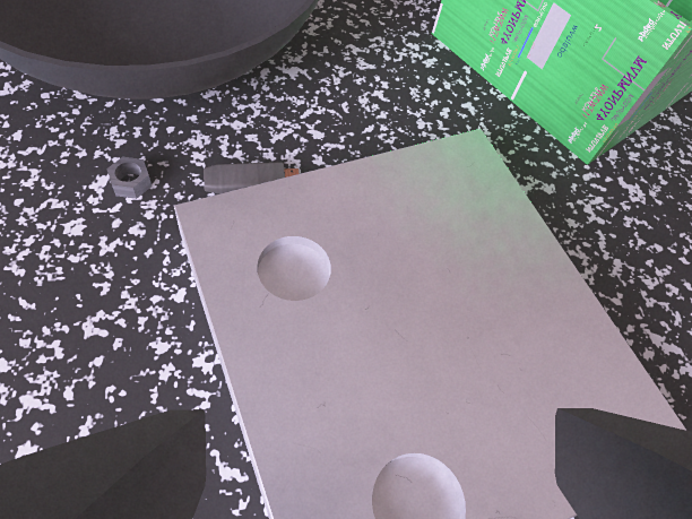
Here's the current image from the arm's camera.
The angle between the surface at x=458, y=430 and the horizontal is 0°.
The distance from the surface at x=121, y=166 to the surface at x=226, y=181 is 1.9 in.
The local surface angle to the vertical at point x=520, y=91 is 0°.
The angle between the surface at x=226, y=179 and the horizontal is 1°.
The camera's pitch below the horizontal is 59°.
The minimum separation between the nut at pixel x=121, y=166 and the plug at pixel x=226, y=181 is 0.9 in.
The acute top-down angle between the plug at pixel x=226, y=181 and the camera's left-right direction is 8°.
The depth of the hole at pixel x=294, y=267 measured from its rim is 0.2 in.
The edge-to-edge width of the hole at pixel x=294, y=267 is 1.1 in.
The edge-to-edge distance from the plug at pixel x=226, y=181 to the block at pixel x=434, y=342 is 0.3 in.
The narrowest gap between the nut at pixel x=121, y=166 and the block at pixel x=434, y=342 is 1.1 in.
